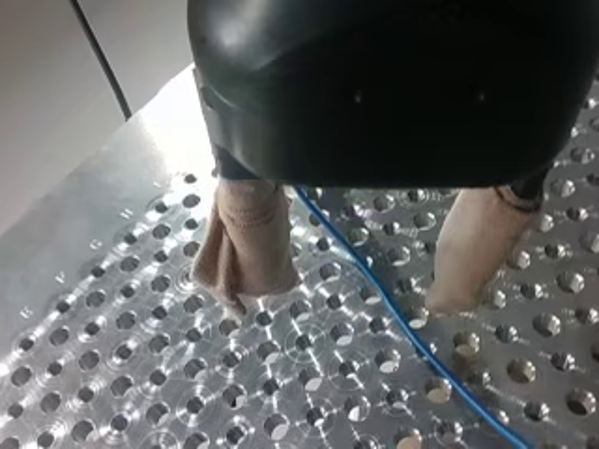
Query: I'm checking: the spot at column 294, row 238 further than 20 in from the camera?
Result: no
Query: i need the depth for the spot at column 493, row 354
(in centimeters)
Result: Roughly 19.1 cm.
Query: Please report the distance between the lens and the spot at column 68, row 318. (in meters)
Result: I'd say 0.241 m.
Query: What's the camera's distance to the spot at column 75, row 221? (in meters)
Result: Roughly 0.275 m.
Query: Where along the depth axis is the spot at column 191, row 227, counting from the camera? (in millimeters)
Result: Estimated at 257 mm.
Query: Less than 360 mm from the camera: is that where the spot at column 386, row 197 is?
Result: yes
